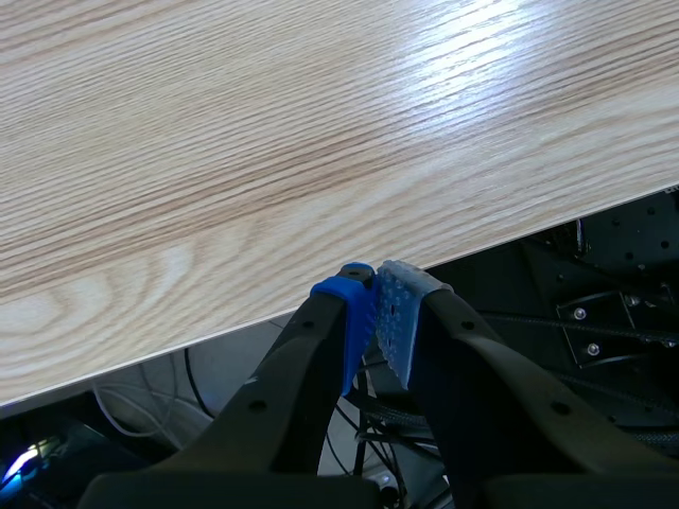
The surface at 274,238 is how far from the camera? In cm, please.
14.3 centimetres
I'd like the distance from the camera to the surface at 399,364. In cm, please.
11.7 centimetres
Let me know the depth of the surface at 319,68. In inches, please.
5.8 inches
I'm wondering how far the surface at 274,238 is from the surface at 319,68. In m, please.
0.063 metres
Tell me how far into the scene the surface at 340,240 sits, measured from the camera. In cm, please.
14.2 centimetres
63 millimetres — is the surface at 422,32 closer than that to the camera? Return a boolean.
False
